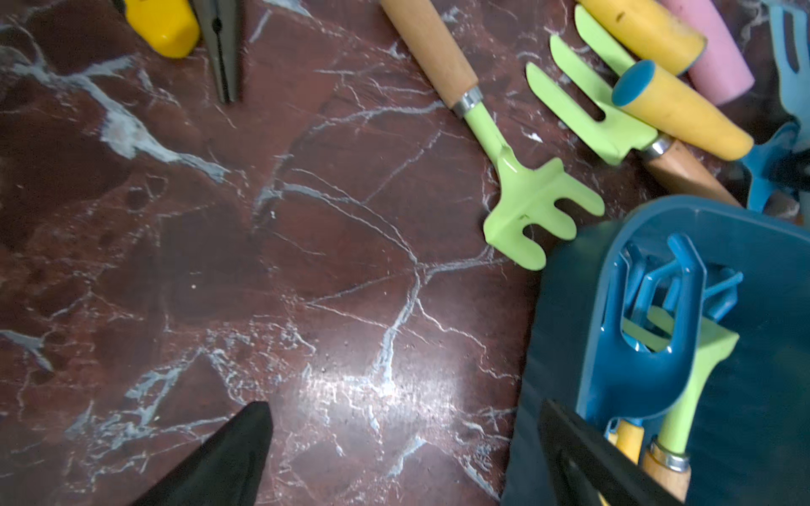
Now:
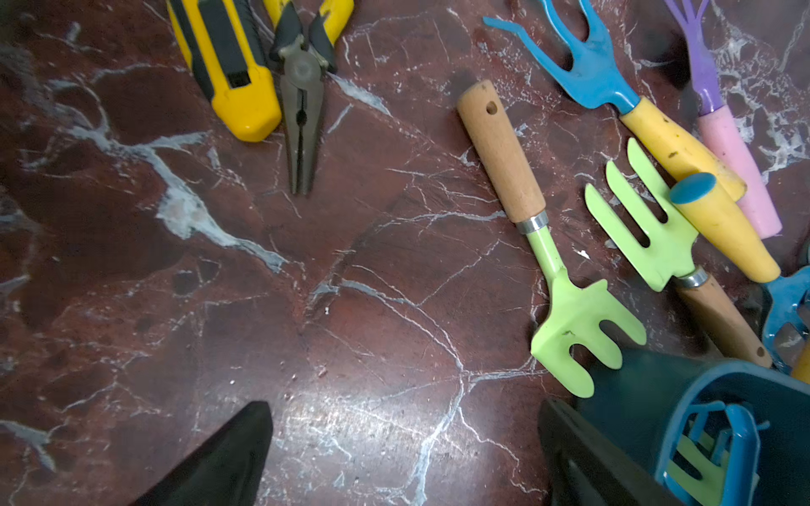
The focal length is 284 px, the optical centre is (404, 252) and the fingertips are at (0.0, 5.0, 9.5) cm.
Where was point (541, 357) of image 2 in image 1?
[496, 242]
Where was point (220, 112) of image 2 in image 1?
[135, 24]
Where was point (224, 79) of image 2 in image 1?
out of view
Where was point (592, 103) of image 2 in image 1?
out of view
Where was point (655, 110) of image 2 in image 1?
out of view
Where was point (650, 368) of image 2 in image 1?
[606, 232]
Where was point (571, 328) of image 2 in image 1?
[526, 212]
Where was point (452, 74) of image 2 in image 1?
out of view
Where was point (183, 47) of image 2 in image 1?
out of view
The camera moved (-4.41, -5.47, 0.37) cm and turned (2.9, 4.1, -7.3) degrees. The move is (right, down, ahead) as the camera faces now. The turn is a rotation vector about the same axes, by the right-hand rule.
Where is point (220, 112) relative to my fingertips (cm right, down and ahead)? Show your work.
In image 1: (135, 24)
Lens distortion: small
Corrected for the turn = (135, 24) rotated by (-2.9, -4.1, 7.3) degrees = (139, -2)
Disparity in y = -2 − 112 = -114 px
Pixels from centre = -2 − 252 = -254 px
Depth = (focal length × move down − pixels from centre × move ahead) / disparity = (284 × (-5.47) − (-254) × 0.37) / (-114) = (-1553.48 − (-93.98)) / (-114) = -1459.5 / (-114) = 12.8 cm
Right of the camera ≈ -8.3 cm
Down from the camera ≈ -5.9 cm
Offset = (right, down, depth) − fingertips = (-8.3, -5.9, 12.8) − (0.0, 5.0, 9.5) = (-8.3, -10.9, 3.3) cm
Between the fingers? no
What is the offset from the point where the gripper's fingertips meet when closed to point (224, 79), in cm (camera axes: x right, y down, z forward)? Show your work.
In image 1: out of view, so can't triangulate
Estimated depth ≈ 13.5 cm
Right of the camera ≈ -8.6 cm
Down from the camera ≈ -7.7 cm
Offset = (right, down, depth) − fingertips = (-8.6, -7.7, 13.5) − (0.0, 5.0, 9.5) = (-8.6, -12.7, 4.0) cm
Between the fingers? no
